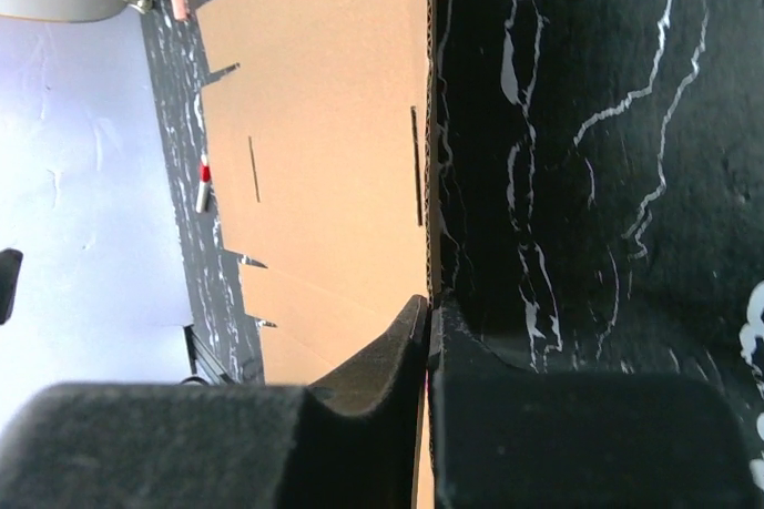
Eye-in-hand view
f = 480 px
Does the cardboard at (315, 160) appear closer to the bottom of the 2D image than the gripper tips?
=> No.
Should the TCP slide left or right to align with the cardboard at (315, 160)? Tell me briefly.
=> Left for the cardboard.
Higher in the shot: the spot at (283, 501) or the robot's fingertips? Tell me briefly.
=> In the shot, the robot's fingertips appear higher than the spot at (283, 501).
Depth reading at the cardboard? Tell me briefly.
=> Roughly 338 millimeters from the viewpoint.
